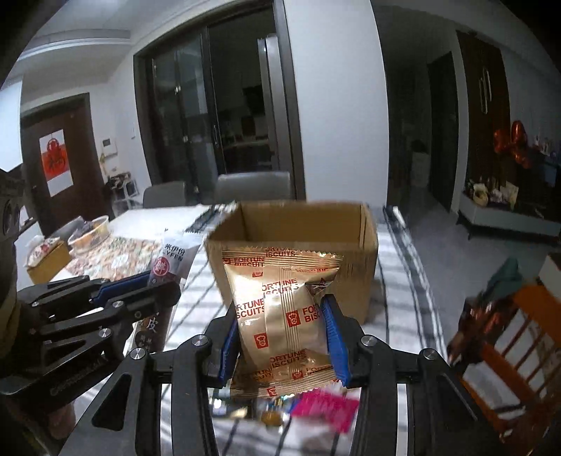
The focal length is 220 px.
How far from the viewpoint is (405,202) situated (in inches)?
98.70

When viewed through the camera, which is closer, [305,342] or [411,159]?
[305,342]

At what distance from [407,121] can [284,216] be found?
3.62m

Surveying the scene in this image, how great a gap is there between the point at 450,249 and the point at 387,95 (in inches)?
56.51

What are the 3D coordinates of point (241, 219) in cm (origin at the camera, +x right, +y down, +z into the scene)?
(-8.1, -4.2, 40.6)

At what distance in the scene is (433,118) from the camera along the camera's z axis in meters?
2.25

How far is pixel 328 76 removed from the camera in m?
1.06

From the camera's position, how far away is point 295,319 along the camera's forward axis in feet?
0.30

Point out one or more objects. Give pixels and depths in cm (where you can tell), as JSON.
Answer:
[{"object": "pink packet", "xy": [325, 407], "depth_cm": 18.7}, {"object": "bowl", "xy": [87, 231]}, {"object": "box", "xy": [301, 245]}, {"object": "wooden chair", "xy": [508, 334]}]

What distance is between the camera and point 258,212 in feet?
1.32

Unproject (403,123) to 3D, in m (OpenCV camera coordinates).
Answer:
(1.965, -1.932, 2.770)

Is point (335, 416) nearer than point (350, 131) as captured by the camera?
Yes

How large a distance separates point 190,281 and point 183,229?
1.065 feet

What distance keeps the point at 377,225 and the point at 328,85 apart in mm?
1080

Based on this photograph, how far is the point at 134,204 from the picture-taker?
189.4cm

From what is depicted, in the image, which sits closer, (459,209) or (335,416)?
(335,416)

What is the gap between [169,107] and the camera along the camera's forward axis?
1521 mm

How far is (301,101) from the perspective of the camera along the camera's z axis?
1.21 metres
